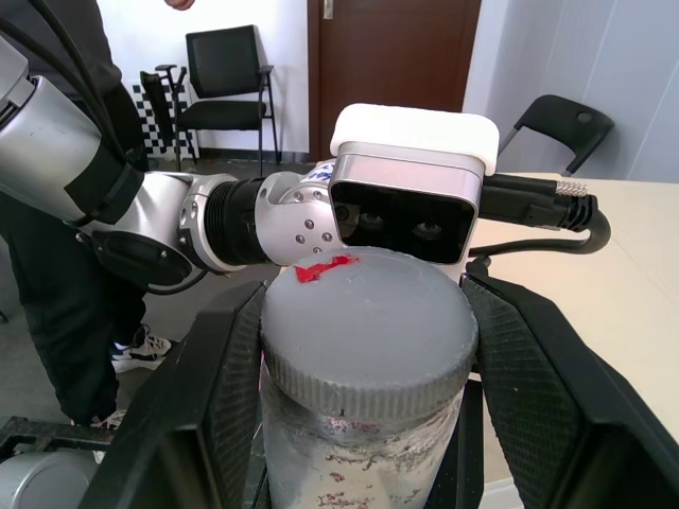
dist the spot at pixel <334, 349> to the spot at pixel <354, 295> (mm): 17
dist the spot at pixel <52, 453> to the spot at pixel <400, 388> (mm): 319
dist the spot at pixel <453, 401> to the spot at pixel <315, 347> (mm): 32
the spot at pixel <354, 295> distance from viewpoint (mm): 96
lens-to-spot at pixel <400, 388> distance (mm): 75
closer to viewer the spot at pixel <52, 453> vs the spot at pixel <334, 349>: spot at pixel <334, 349>
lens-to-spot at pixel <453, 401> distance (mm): 88
